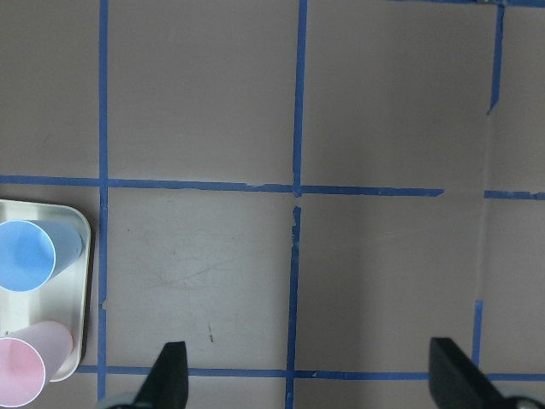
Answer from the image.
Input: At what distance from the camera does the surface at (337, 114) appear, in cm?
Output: 49.1 centimetres from the camera.
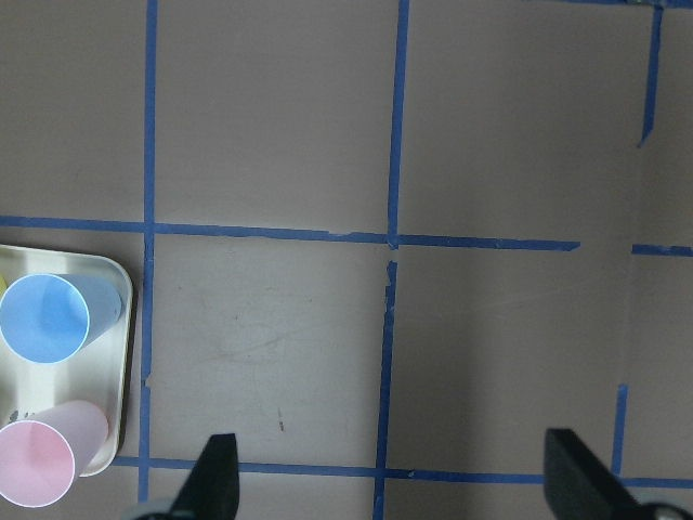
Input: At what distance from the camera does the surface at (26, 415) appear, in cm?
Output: 50.7 centimetres from the camera.
